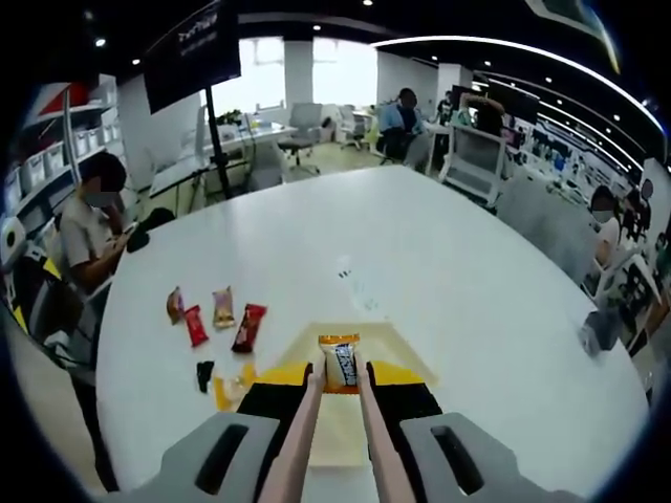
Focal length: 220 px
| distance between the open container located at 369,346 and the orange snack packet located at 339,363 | 19 cm |
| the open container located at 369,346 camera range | 30 cm |
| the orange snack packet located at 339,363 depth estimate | 12 cm |
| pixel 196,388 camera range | 24 cm |
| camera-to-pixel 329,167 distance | 311 cm |
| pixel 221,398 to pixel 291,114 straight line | 316 cm |
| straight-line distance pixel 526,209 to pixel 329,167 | 292 cm |
